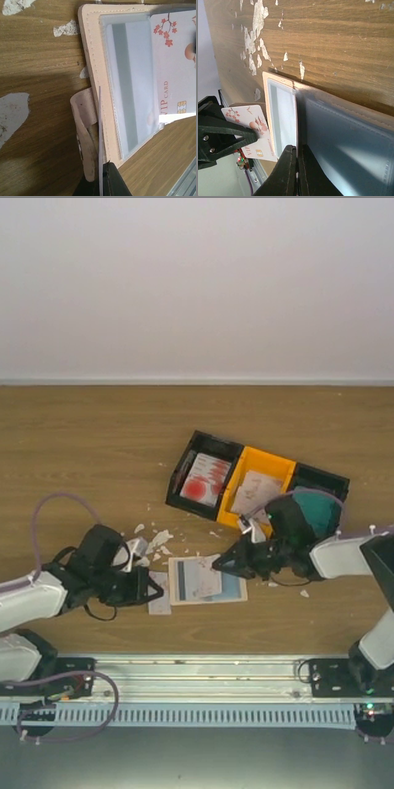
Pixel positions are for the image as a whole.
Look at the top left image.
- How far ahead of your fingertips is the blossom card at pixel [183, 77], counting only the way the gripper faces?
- Around 70 millimeters forward.
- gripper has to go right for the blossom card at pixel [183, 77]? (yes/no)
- yes
